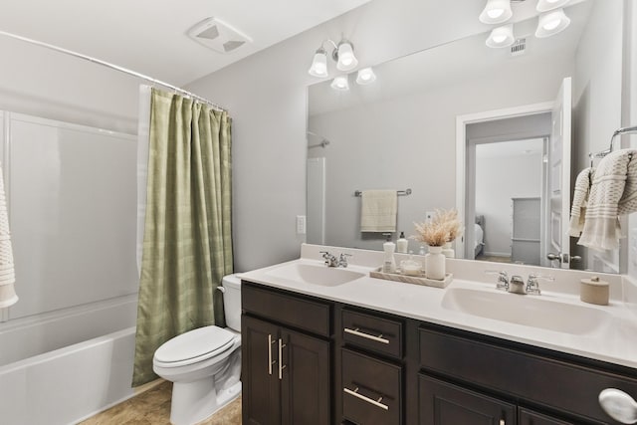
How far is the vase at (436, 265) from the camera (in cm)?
131.1
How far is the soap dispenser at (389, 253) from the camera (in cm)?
148.2
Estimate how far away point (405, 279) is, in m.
1.346
